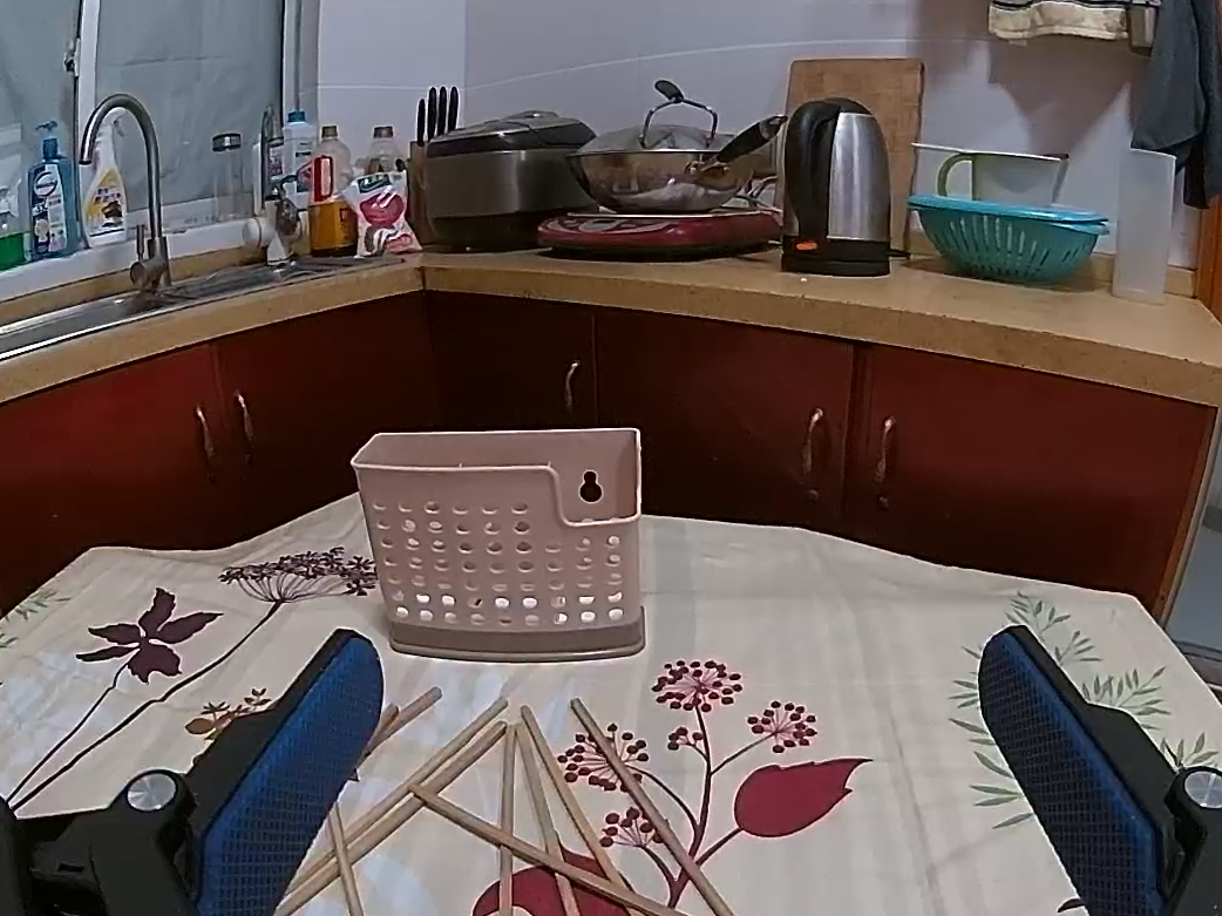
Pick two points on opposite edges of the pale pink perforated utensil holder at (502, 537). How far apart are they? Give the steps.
Real span ≈ 15.9 cm
Opposite edges: (496, 431), (501, 659)
Span in the image = sqrt((501 - 496)^2 + (659 - 431)^2) = 228 px
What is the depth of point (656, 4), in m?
1.345
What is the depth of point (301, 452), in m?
0.964
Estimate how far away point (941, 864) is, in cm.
30.8
